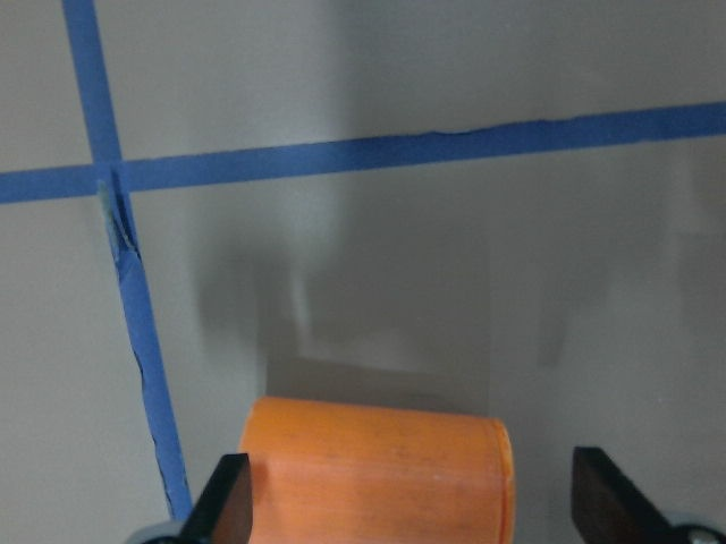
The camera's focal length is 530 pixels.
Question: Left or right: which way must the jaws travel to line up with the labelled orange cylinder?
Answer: Left.

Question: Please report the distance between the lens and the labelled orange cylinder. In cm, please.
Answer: About 15.1 cm.

